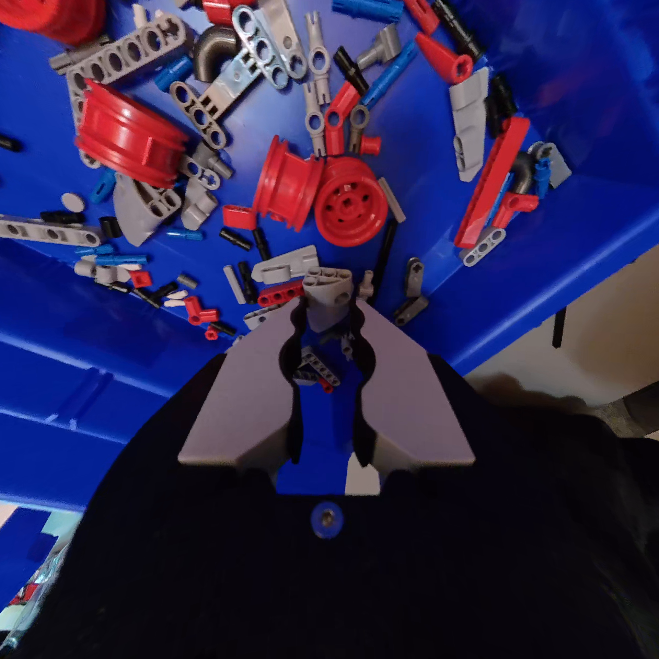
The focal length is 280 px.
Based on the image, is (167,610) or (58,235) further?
(58,235)

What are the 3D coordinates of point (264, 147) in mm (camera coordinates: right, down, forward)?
(-28, -78, 119)

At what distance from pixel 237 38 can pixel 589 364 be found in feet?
0.98

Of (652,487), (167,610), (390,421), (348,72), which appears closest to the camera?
(167,610)

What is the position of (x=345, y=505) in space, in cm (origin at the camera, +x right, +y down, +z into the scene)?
(0.3, 3.3, 5.2)

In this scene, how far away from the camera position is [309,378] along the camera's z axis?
195 mm

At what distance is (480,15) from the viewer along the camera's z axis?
0.09 meters

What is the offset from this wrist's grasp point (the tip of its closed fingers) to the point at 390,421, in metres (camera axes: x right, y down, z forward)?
(0.016, 0.039, -0.080)

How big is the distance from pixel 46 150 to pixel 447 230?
0.18m

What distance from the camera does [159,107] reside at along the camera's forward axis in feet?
0.36

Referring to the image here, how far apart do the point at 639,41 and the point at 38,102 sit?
0.630 ft

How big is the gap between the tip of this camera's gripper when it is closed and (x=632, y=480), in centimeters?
24.9

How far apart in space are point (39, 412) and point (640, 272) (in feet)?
1.04

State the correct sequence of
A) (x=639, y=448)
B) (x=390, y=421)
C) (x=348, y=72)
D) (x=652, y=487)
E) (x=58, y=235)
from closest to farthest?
(x=390, y=421) → (x=348, y=72) → (x=58, y=235) → (x=652, y=487) → (x=639, y=448)

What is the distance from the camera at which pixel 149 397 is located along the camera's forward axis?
13.2 centimetres

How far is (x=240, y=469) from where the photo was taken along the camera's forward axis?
63 mm

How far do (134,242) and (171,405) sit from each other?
102mm

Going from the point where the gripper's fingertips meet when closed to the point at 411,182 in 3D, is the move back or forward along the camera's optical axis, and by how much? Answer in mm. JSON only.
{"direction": "back", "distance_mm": 22}

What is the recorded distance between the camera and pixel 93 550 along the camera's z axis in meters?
0.05

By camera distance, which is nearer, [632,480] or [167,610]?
[167,610]

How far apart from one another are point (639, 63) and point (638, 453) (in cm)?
27.3

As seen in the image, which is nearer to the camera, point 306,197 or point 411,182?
point 306,197

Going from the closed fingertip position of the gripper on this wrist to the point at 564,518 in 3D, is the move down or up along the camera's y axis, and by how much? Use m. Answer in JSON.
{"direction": "down", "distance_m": 0.052}

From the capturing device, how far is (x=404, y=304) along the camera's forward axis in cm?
17.0

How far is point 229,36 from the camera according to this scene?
9.4 cm

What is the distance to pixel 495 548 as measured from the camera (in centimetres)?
4.7

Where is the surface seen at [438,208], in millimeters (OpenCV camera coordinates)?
(55, -61, 139)
